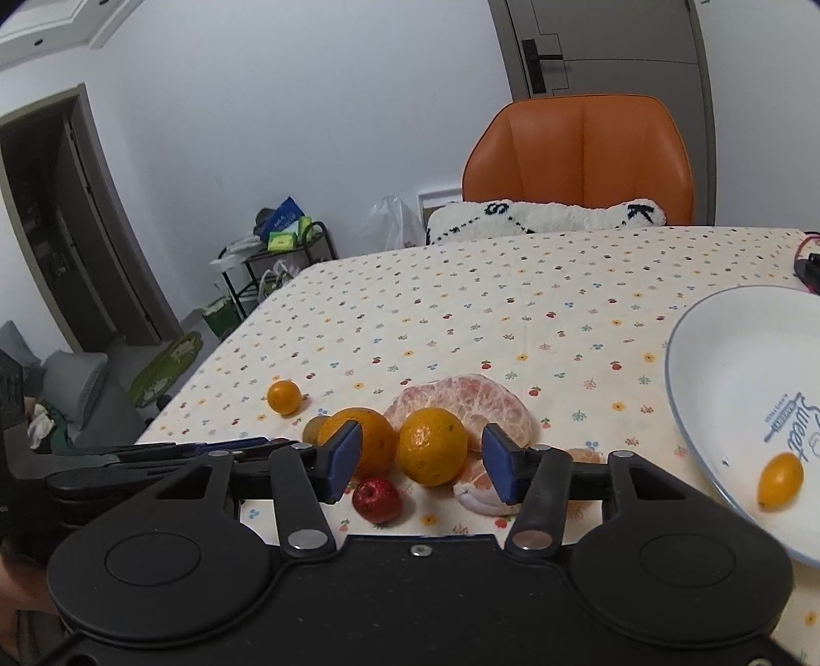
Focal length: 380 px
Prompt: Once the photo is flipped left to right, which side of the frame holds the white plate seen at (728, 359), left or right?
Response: Left

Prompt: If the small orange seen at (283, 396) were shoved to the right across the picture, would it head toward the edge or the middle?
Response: The middle

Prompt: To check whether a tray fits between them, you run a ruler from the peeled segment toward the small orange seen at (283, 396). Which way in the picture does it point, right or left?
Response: Left

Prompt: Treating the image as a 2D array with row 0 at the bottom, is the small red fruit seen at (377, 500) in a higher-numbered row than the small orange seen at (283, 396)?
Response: No

